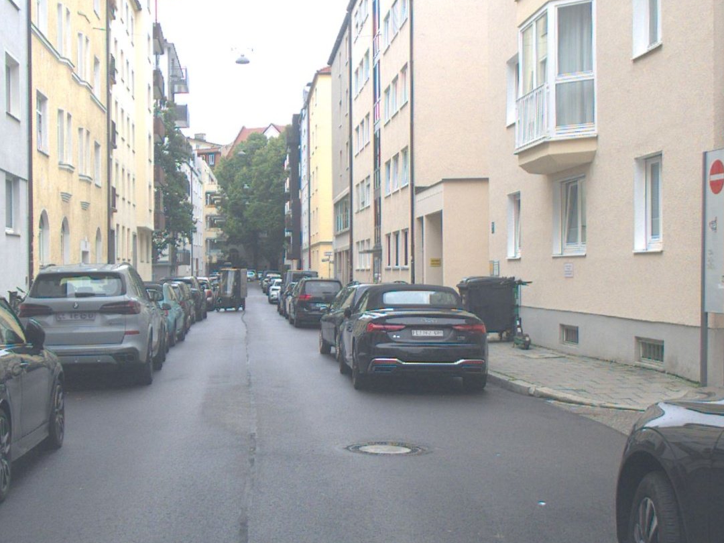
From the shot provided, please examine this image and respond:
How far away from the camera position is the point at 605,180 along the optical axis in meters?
18.1

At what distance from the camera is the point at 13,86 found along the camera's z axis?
27.2 m

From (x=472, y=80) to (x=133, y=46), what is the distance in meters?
26.6

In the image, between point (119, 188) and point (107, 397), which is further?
point (119, 188)

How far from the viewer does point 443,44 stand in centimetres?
3642

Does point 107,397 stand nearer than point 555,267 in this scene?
Yes

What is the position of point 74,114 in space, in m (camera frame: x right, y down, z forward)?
(-9.83, -5.11, 36.42)

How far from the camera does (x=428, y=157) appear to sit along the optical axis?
36370mm

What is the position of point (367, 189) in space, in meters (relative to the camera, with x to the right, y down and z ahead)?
(0.21, -3.70, 51.19)

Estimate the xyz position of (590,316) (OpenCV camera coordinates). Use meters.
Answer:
(3.90, 0.73, 18.96)

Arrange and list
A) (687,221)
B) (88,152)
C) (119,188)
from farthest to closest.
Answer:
(119,188)
(88,152)
(687,221)

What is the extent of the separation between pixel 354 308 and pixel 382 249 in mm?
28145

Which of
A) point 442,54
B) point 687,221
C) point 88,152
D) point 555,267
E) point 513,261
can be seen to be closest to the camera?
point 687,221

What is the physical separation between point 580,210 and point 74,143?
21.4m

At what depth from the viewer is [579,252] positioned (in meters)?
20.1

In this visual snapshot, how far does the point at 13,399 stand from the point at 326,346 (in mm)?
16000

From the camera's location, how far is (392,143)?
4192cm

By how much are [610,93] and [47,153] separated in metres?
19.3

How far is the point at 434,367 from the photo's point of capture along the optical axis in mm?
14360

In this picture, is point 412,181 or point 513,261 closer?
point 513,261

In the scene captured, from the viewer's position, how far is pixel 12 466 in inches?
287

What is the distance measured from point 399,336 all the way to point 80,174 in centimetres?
2644

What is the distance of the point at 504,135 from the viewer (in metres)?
24.7
